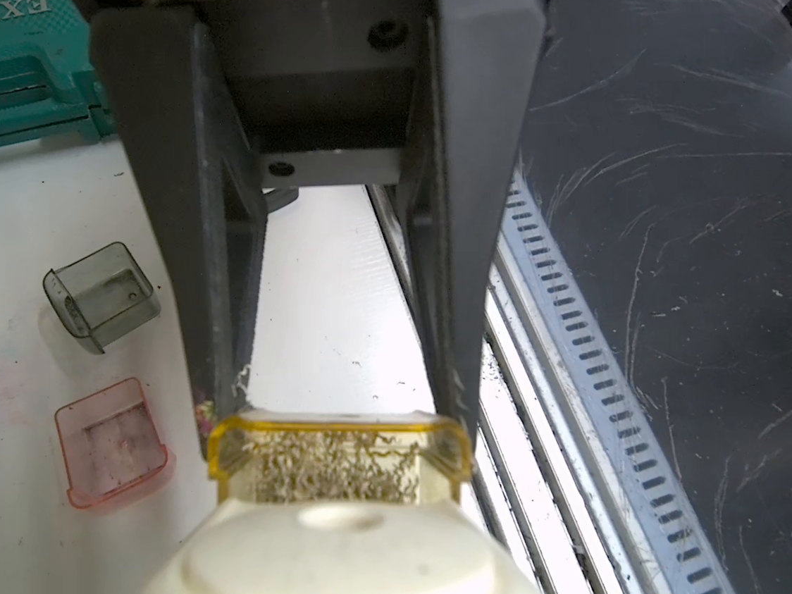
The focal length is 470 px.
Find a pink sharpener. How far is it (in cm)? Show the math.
Location: (115, 454)
Opposite edges: (87, 396), (127, 499)
Size in the image = √((127 - 87)² + (499 - 396)²) = 110 px
Real size ≈ 7.0 cm
Depth = focal length × real size / size in the image = 470 × 7.0 / 110 = 29.9 cm
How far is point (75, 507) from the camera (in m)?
0.284
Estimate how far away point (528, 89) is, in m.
0.088
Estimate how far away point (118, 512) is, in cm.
28.5
